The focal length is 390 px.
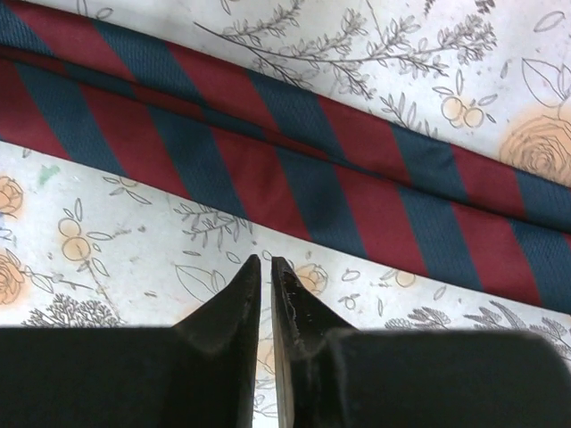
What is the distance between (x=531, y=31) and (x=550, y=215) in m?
0.078

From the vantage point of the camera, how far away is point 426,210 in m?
0.166

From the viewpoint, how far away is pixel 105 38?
0.148 metres

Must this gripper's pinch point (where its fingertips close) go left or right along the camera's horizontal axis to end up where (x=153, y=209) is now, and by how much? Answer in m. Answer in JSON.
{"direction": "left", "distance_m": 0.051}

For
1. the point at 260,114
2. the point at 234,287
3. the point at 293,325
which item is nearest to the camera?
the point at 293,325

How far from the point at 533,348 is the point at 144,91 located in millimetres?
157

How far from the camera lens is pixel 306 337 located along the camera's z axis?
7.3 cm

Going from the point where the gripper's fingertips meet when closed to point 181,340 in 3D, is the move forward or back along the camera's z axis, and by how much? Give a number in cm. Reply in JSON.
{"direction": "back", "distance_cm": 11.0}

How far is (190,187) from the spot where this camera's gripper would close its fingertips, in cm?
4.6

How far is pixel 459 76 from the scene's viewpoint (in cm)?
16.3

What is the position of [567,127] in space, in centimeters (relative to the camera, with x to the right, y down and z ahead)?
(12.2, -3.7, 17.1)

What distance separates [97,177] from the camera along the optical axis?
163 millimetres

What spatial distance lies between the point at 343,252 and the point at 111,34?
0.132 m

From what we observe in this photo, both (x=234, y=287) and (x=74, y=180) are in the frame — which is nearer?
(x=234, y=287)

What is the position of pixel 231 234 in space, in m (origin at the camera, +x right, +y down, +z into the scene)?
(-0.024, 0.009, 0.172)

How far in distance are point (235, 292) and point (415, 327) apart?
0.118 metres

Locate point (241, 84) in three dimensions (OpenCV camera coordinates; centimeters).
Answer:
(-1.8, -5.2, 15.5)

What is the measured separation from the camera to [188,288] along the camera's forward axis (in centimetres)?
17.6

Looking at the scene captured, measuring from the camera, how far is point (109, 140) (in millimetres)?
152

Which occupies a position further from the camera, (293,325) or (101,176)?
(101,176)

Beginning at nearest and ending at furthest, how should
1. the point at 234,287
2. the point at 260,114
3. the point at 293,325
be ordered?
the point at 293,325
the point at 234,287
the point at 260,114

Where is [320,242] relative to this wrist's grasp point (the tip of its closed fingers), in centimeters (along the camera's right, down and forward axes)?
(2.3, -0.7, 2.1)

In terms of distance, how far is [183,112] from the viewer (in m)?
0.156

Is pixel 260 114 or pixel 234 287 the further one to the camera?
pixel 260 114

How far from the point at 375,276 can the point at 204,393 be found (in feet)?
0.465

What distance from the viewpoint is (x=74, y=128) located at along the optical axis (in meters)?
0.150

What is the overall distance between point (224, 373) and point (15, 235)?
0.151 meters
